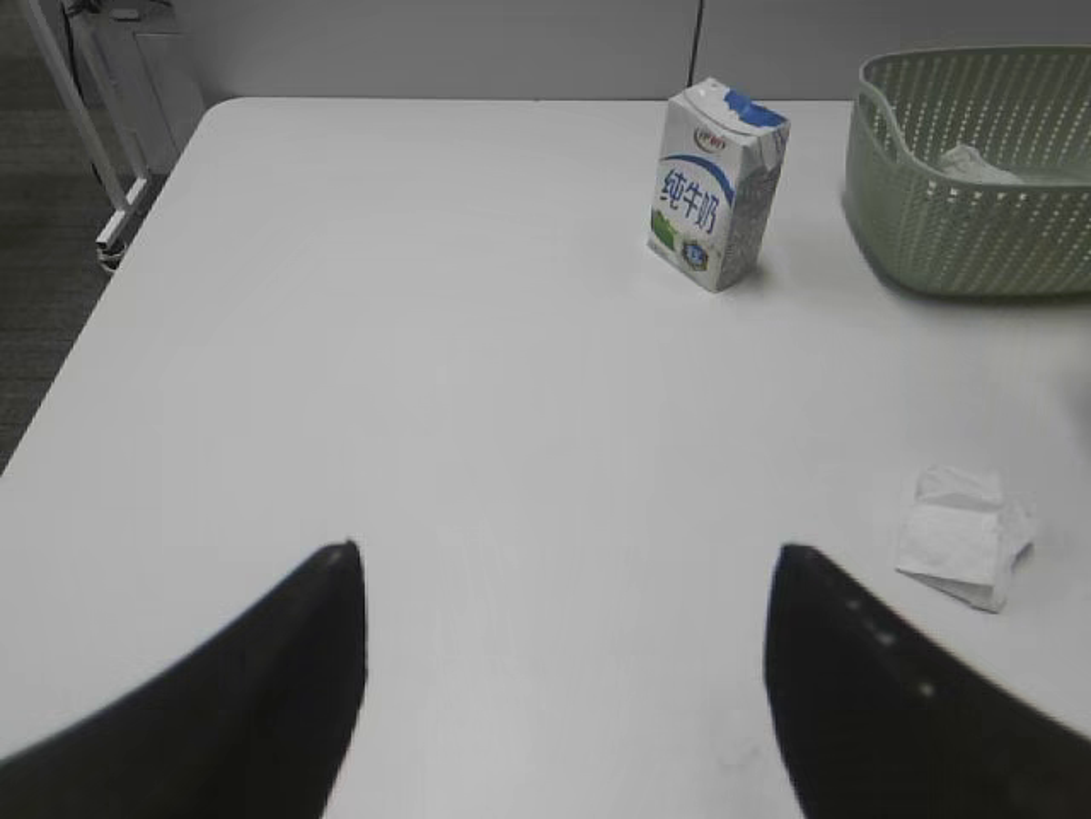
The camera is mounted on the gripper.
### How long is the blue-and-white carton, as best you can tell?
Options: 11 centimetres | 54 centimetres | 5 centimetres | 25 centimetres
11 centimetres

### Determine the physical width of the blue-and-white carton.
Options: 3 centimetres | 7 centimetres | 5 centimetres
7 centimetres

